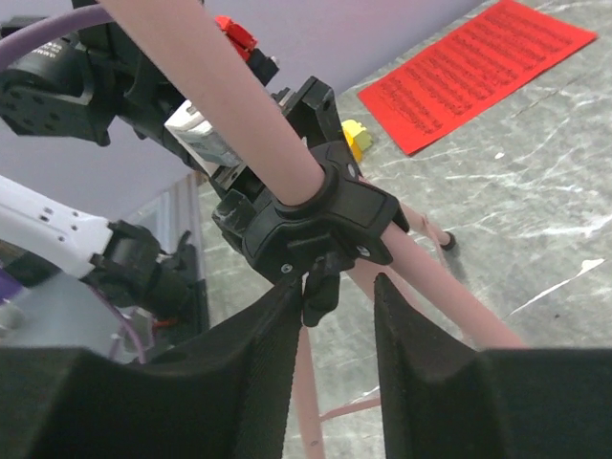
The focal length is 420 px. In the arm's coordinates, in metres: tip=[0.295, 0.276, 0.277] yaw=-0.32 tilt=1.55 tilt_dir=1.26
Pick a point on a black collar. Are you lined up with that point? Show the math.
Black collar: at (317, 220)
Spot straight below the gripper: (488, 435)
Gap right in the image ≈ 0.003 m
Gap up in the image ≈ 0.013 m
Image right, in the arm's axes = (cos(yaw), sin(yaw)) = (cos(-0.32), sin(-0.32)) = (0.949, -0.315)
Image up, in the arm's axes = (-sin(yaw), cos(yaw)) = (0.315, 0.949)
Move = gap right * image right + gap up * image up = 0.003 * (0.949, -0.315) + 0.013 * (0.315, 0.949) = (0.007, 0.011) m
Goal = tip + move = (0.295, 0.276) + (0.007, 0.011) = (0.302, 0.287) m
Distance to move = sqrt(0.007^2 + 0.011^2) = 0.013 m
Lined up (within 0.02 m)? 0.013 < 0.02, so yes
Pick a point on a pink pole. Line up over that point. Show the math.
Pink pole: at (228, 91)
Spot straight below the gripper: (488, 435)
Gap right in the image ≈ -0.004 m
Gap up in the image ≈ 0.031 m
Image right, in the arm's axes = (cos(yaw), sin(yaw)) = (cos(-0.32), sin(-0.32)) = (0.949, -0.315)
Image up, in the arm's axes = (-sin(yaw), cos(yaw)) = (0.315, 0.949)
Move = gap right * image right + gap up * image up = -0.004 * (0.949, -0.315) + 0.031 * (0.315, 0.949) = (0.006, 0.031) m
Goal = tip + move = (0.295, 0.276) + (0.006, 0.031) = (0.301, 0.307) m
Distance to move = sqrt(0.006^2 + 0.031^2) = 0.032 m
Already lined up (within 0.02 m)? 0.032 >= 0.02, so no
